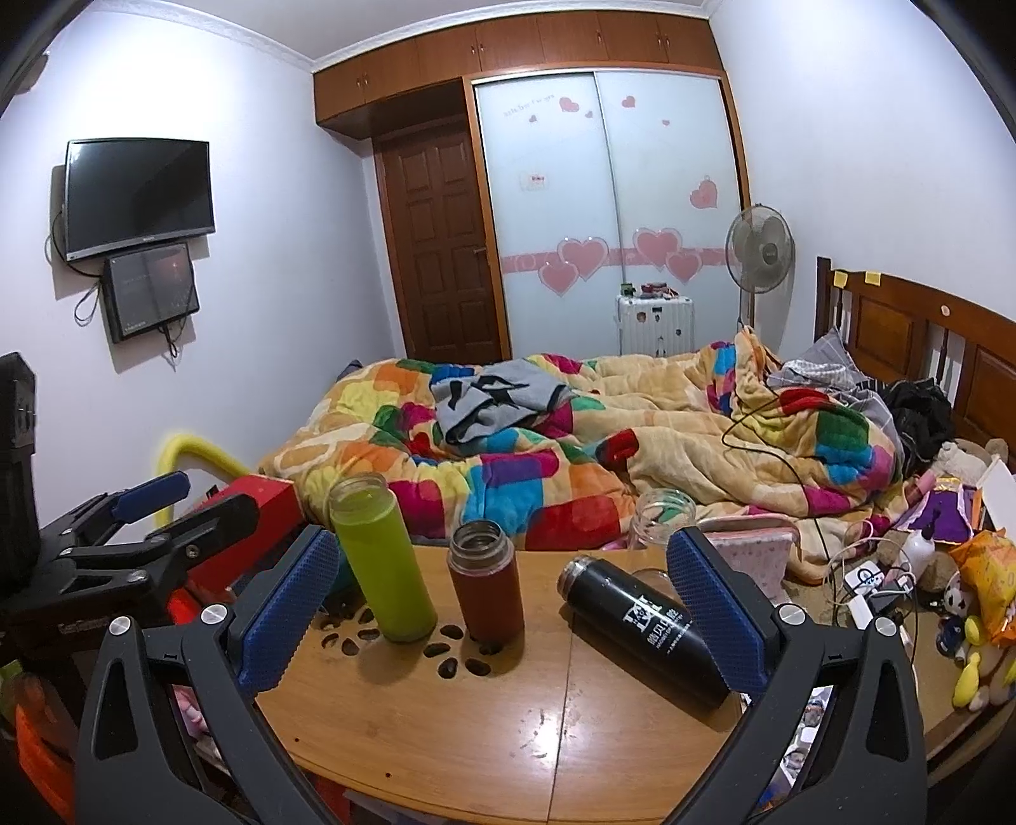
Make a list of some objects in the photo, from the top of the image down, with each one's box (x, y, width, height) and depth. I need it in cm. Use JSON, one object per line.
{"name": "electric fan", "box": [726, 204, 69, 122], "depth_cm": 137.3}
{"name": "white suitcase", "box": [618, 296, 77, 61], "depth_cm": 172.2}
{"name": "colorful patchwork blanket", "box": [261, 329, 632, 220], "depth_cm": 81.7}
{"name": "gray garment", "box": [432, 359, 140, 85], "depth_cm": 97.5}
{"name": "green bottle", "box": [328, 473, 109, 169], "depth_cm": 30.4}
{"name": "clear glass jar", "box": [629, 489, 68, 62], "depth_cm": 36.0}
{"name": "brown bottle", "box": [447, 520, 77, 125], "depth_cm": 31.2}
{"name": "black thermos bottle", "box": [558, 555, 172, 153], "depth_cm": 29.0}

